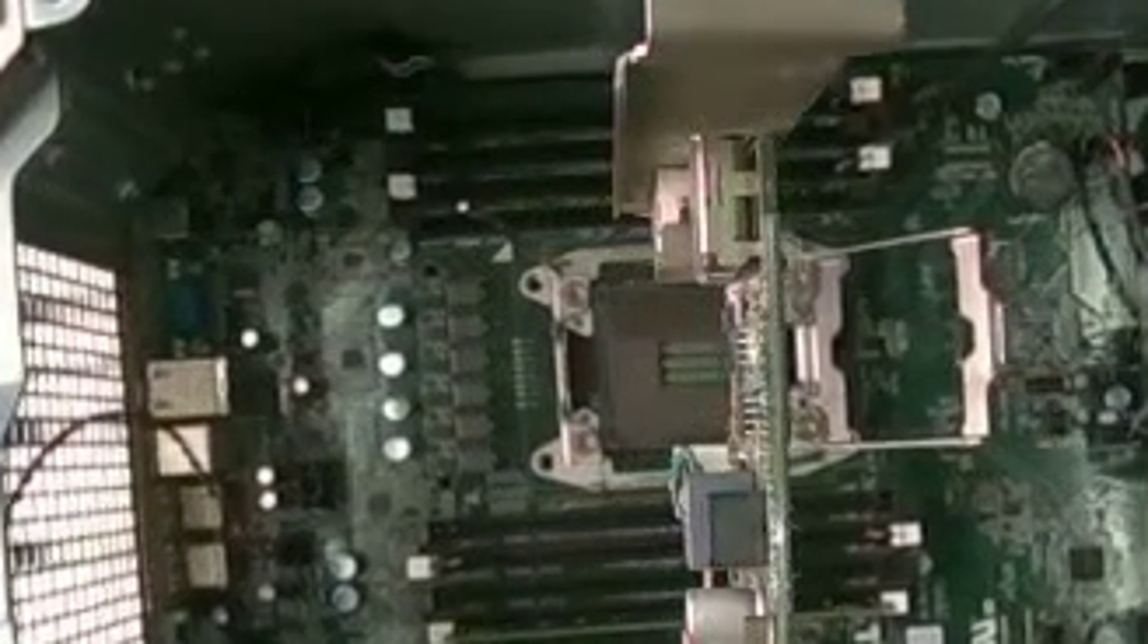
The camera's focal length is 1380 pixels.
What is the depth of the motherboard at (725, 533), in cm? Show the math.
Physical span ≈ 30.3 cm
Endpoints: (172, 546), (1145, 524)
Apparent span = √((1145 − 172)² + (546 − 524)²) = 973 px
Distance from the camera = focal length × physical span ÷ apparent span = 1380 × 30.3 ÷ 973 = 43.0 cm
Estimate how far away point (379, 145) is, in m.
0.429
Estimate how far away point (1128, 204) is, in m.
0.418
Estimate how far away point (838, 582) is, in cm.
43.4
